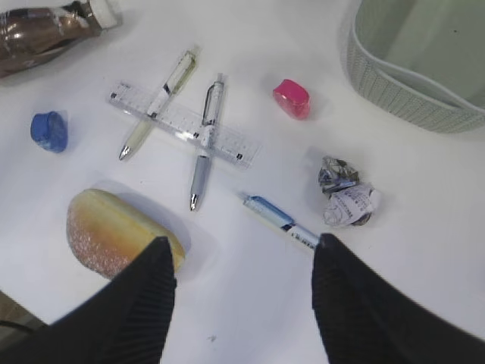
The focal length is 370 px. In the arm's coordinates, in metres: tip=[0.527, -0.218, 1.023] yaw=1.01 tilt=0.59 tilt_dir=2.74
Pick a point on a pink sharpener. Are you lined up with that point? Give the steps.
Pink sharpener: at (290, 95)
Going straight down, the gripper lands at: (261, 233)
Offset right in the picture ~ 0.030 m
Offset up in the picture ~ 0.130 m
Picture right, in the arm's axes = (cos(yaw), sin(yaw)) = (cos(1.01), sin(1.01)) = (0.532, 0.847)
Picture up, in the arm's axes = (-sin(yaw), cos(yaw)) = (-0.847, 0.532)
Move = offset right * picture right + offset up * picture up = 0.030 * (0.532, 0.847) + 0.130 * (-0.847, 0.532) = (-0.094, 0.095) m
Goal = tip + move = (0.527, -0.218) + (-0.094, 0.095) = (0.433, -0.123) m
Distance to move = sqrt((-0.094)**2 + 0.095**2) = 0.134 m
Lined up (within 0.02 m)? 0.134 >= 0.02, so no
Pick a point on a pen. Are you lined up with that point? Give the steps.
Pen: at (216, 90)
Going straight down, the gripper lands at: (261, 233)
Offset right in the picture ~ -0.045 m
Offset up in the picture ~ 0.147 m
Picture right, in the arm's axes = (cos(yaw), sin(yaw)) = (cos(1.01), sin(1.01)) = (0.532, 0.847)
Picture up, in the arm's axes = (-sin(yaw), cos(yaw)) = (-0.847, 0.532)
Move = offset right * picture right + offset up * picture up = -0.045 * (0.532, 0.847) + 0.147 * (-0.847, 0.532) = (-0.148, 0.040) m
Goal = tip + move = (0.527, -0.218) + (-0.148, 0.040) = (0.379, -0.178) m
Distance to move = sqrt((-0.148)**2 + 0.040**2) = 0.153 m
Lined up (within 0.02 m)? 0.153 >= 0.02, so no
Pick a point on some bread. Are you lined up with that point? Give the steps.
Bread: at (108, 231)
Going straight down, the gripper lands at: (261, 233)
Offset right in the picture ~ -0.124 m
Offset up in the picture ~ 0.004 m
Picture right, in the arm's axes = (cos(yaw), sin(yaw)) = (cos(1.01), sin(1.01)) = (0.532, 0.847)
Picture up, in the arm's axes = (-sin(yaw), cos(yaw)) = (-0.847, 0.532)
Move = offset right * picture right + offset up * picture up = -0.124 * (0.532, 0.847) + 0.004 * (-0.847, 0.532) = (-0.069, -0.103) m
Goal = tip + move = (0.527, -0.218) + (-0.069, -0.103) = (0.458, -0.321) m
Distance to move = sqrt((-0.069)**2 + (-0.103)**2) = 0.124 m
Lined up (within 0.02 m)? 0.124 >= 0.02, so no
